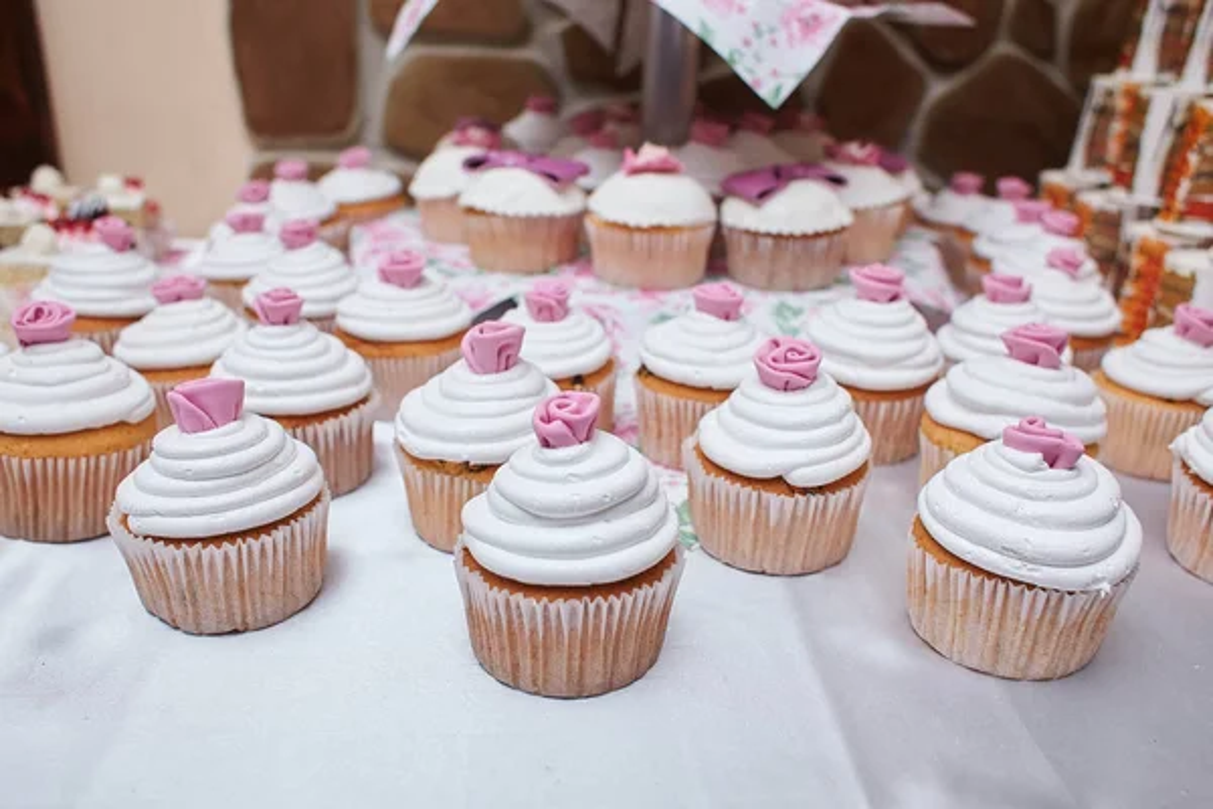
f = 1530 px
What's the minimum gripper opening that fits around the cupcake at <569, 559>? I'd say 70 millimeters.
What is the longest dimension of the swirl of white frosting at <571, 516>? I'd guess 63 millimeters.
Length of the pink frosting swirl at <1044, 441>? Estimated 26 millimeters.
